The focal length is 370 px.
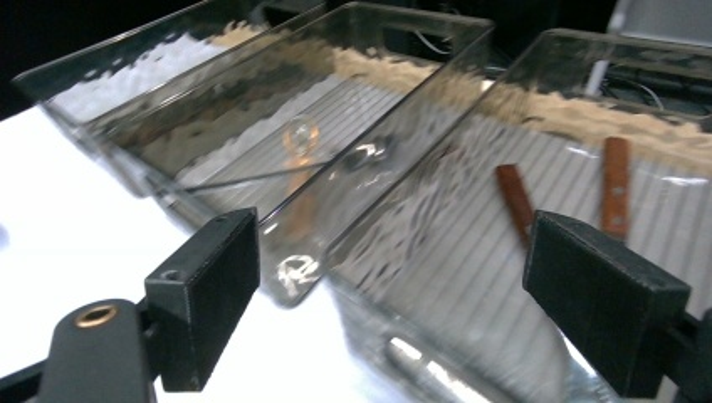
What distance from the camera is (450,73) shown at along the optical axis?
26.0cm

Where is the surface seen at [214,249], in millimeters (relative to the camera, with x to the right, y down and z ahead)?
(-28, 10, 72)

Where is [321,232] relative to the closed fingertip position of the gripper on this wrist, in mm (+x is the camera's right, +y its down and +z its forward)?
(-28, 11, 97)

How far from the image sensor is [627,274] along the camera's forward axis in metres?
0.066

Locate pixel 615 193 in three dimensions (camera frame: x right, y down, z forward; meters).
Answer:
(0.171, -0.005, 0.239)

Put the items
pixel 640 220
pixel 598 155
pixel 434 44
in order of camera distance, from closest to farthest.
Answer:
1. pixel 640 220
2. pixel 598 155
3. pixel 434 44

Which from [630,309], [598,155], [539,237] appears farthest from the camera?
[598,155]

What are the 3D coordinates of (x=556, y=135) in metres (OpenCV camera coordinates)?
(0.165, -0.054, 0.298)

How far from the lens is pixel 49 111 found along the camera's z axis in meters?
0.304

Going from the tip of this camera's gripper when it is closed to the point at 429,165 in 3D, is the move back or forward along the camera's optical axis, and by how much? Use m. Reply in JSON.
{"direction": "forward", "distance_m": 0.081}

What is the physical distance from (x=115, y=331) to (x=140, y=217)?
0.898ft

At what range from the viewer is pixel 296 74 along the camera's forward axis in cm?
36.7

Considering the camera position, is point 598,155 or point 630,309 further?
point 598,155

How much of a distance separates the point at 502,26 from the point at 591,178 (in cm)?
151.7

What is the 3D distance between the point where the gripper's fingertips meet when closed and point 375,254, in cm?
7.5

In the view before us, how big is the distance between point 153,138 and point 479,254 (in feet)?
0.840

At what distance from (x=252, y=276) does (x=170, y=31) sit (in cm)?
42.5

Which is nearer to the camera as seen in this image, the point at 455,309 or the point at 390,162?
the point at 455,309

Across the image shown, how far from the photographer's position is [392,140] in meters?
0.231

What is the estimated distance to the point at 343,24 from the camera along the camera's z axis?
36.9cm

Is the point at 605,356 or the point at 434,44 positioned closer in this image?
the point at 605,356

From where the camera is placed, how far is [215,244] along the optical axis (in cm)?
7.4

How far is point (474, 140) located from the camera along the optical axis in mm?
234

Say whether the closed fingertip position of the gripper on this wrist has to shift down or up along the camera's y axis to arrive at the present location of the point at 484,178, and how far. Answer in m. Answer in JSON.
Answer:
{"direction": "up", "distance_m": 0.023}

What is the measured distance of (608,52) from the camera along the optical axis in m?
0.255

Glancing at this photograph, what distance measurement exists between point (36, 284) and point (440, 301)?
11.03 inches

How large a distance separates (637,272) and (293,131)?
1.025ft
